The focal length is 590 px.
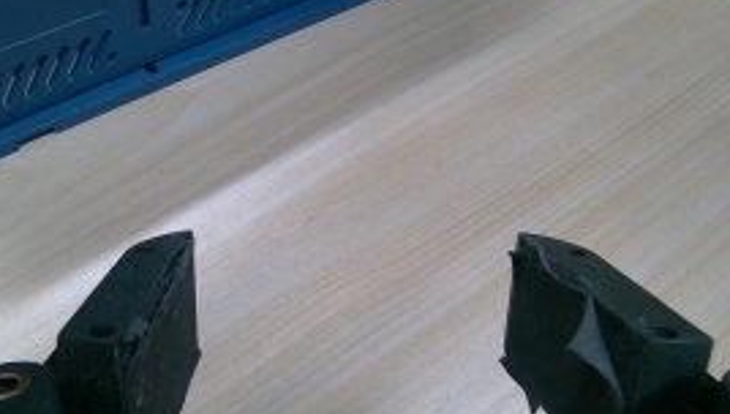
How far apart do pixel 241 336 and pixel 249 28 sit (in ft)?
0.351

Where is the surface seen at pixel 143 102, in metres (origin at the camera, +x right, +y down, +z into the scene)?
(-0.071, -0.034, 0.185)

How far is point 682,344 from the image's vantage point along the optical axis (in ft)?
0.237

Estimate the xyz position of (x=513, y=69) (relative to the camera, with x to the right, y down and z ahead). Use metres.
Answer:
(0.055, -0.051, 0.232)

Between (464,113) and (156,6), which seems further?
(464,113)

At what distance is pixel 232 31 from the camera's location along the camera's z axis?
200mm

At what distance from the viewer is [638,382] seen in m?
0.073

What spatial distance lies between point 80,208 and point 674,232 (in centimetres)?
19.1

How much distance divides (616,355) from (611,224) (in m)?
0.137

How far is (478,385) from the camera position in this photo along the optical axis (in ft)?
0.541

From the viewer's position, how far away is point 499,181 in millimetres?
203

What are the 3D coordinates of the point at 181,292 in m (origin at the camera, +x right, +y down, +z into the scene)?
(-0.028, 0.013, 0.087)

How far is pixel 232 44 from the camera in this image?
19.8 cm

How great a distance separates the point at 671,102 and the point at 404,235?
13.0cm

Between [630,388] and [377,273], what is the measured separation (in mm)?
104

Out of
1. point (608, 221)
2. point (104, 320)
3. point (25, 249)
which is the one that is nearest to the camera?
point (104, 320)

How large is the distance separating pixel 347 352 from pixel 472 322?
1.53 inches

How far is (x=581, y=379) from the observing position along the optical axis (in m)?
0.083

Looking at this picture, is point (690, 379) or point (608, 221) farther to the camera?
point (608, 221)

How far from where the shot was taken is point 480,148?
20.8 centimetres

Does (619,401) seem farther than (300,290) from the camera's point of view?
No

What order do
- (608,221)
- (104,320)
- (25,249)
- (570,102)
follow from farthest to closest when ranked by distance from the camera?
(570,102) → (608,221) → (25,249) → (104,320)

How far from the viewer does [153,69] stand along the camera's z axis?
0.186 metres
